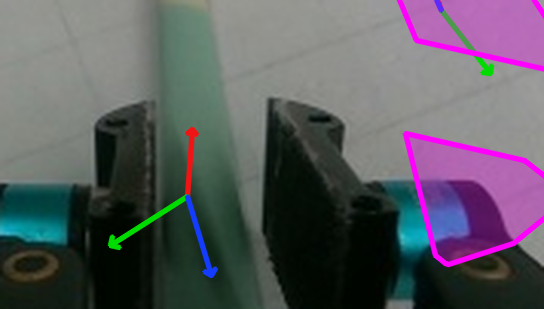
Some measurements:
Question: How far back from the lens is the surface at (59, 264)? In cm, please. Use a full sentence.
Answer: Measured from the camera, the surface at (59, 264) is 6.4 cm away.

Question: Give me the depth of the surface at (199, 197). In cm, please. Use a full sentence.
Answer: In camera coordinates, the surface at (199, 197) has a depth of 9.5 cm.

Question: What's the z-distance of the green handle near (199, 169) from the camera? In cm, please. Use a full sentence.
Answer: The picture puts the green handle near (199, 169) at a depth of 9.7 cm.

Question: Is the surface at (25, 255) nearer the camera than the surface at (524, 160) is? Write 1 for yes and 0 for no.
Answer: 1

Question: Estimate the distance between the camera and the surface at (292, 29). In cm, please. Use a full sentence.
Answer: Seen from the camera, the surface at (292, 29) lies at a depth of 13.0 cm.

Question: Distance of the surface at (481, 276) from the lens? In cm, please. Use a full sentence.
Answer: The z-distance from the camera to the surface at (481, 276) is 6.8 cm.

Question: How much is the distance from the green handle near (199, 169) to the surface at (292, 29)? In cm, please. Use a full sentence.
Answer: The surface at (292, 29) lies at a distance from the green handle near (199, 169) of about 4.4 cm.

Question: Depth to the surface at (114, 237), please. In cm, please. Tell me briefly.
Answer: The depth at the surface at (114, 237) is 6.8 cm.

